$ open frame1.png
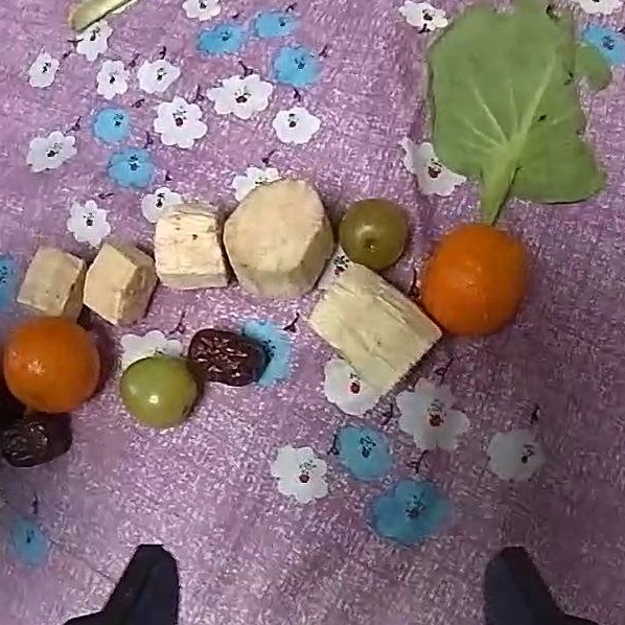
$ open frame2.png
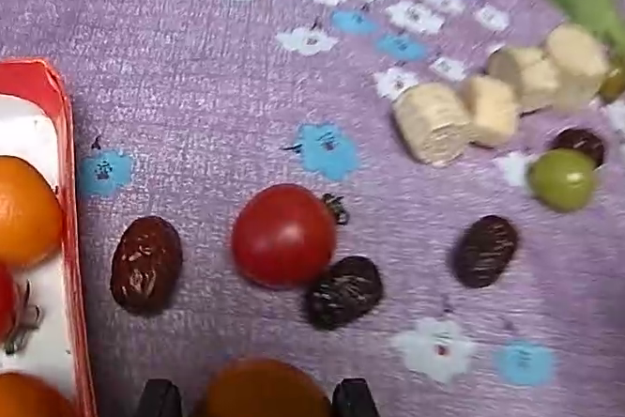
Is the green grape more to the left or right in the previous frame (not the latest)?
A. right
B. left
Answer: B
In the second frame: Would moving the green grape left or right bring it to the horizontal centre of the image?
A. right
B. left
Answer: B
